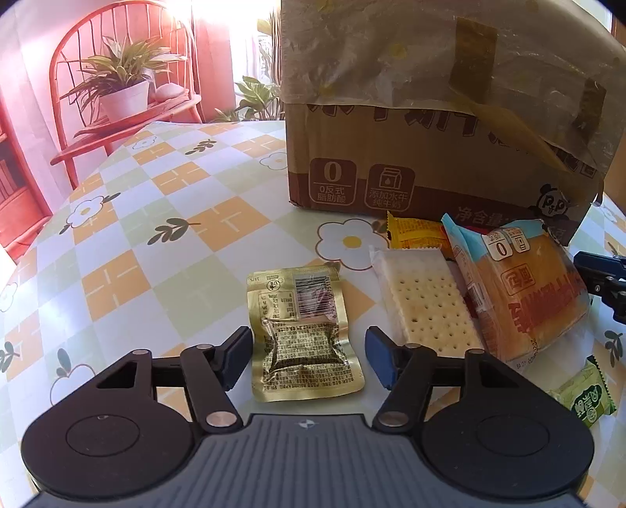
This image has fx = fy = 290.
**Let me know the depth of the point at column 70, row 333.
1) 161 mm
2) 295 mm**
1) 161 mm

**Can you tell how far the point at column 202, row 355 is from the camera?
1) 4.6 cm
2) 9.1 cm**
2) 9.1 cm

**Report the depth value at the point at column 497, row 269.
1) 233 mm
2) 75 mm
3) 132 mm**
3) 132 mm

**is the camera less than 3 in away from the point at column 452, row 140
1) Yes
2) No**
2) No

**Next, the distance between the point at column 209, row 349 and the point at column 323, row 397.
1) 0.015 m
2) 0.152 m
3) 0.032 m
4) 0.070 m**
4) 0.070 m

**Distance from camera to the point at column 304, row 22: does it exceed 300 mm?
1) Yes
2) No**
2) No

